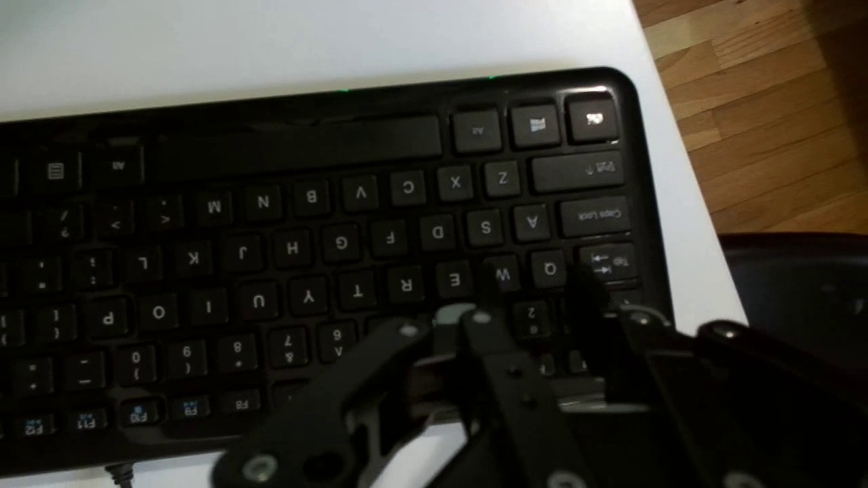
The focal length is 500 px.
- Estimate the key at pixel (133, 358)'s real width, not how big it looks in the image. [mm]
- Approximately 15 mm.
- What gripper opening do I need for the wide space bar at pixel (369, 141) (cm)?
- About 1.8 cm across.
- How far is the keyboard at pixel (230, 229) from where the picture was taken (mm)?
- Roughly 196 mm.
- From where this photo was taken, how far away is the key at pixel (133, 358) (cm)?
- 18.9 cm or so.
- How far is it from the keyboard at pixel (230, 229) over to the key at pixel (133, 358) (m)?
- Around 0.060 m.
